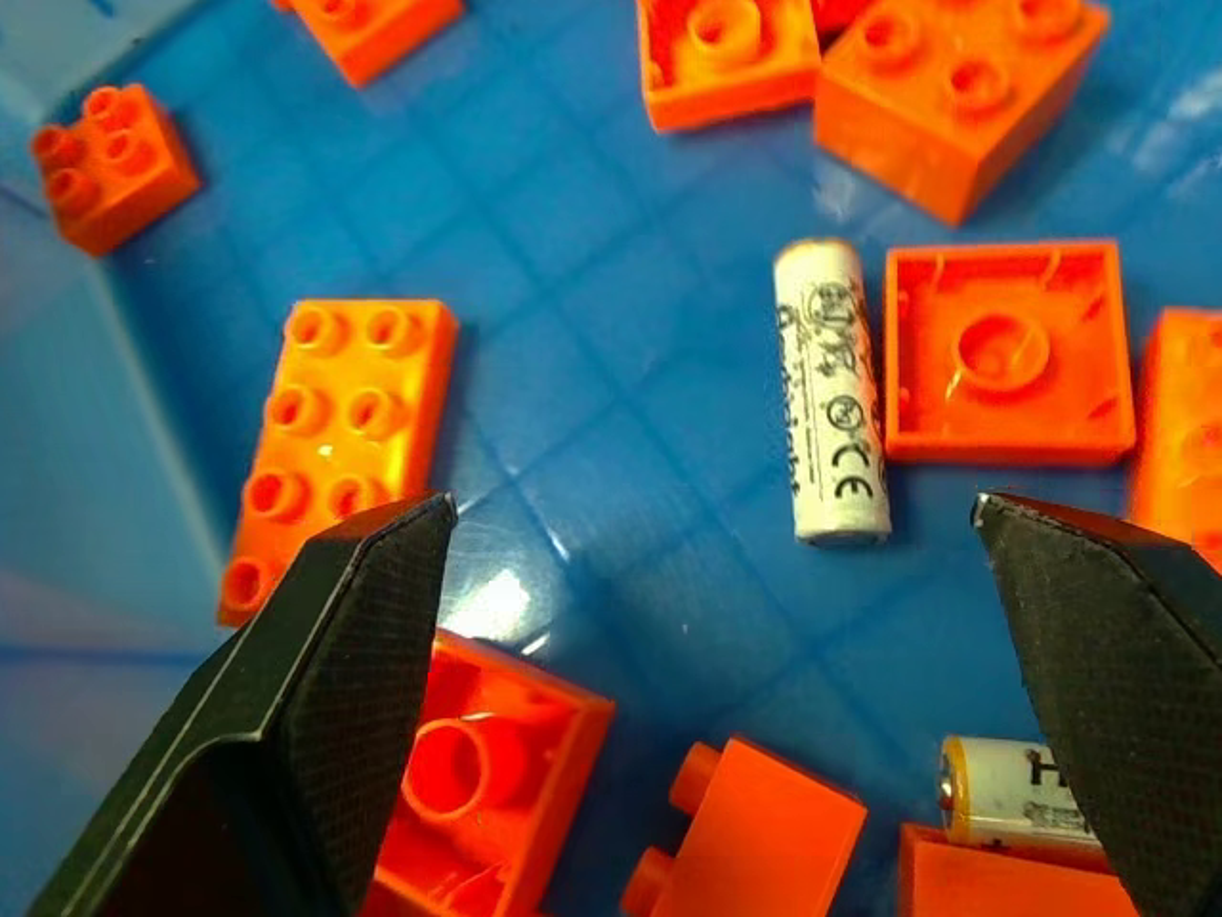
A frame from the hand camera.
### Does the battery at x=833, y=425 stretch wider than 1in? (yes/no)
No

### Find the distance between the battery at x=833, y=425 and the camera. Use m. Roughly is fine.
0.12m

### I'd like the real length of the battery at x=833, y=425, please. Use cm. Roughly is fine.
5cm

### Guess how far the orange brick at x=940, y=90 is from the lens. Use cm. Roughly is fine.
13cm

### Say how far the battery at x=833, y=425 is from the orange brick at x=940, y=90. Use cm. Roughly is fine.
6cm

